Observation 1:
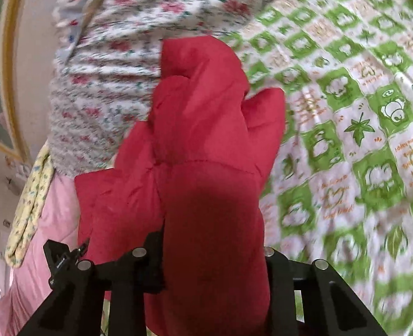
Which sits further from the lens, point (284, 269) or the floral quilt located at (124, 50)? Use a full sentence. Measured from the camera, the farther of the floral quilt located at (124, 50) and point (284, 269) is the floral quilt located at (124, 50).
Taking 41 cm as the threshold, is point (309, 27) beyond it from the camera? no
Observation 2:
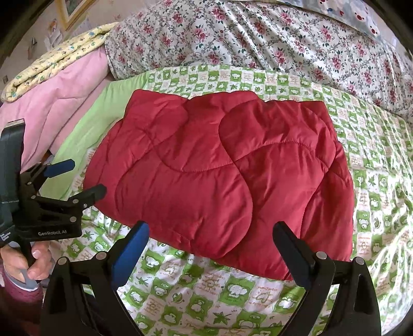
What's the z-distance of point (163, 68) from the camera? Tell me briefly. Point (163, 68) is at a depth of 53.6 cm.
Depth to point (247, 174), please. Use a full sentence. The distance from the camera to point (247, 174) comes out to 18.6 cm.
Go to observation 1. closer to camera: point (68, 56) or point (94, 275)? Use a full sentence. Of point (68, 56) and point (94, 275), the camera is closer to point (94, 275).
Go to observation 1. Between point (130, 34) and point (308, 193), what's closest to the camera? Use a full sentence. Between point (130, 34) and point (308, 193), the lens is nearest to point (308, 193).
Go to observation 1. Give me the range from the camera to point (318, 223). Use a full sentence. As far as I can tell, point (318, 223) is 13.0 cm from the camera.
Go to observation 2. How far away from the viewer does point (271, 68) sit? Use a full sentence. Relative to the camera, point (271, 68) sits at a depth of 42.7 cm.
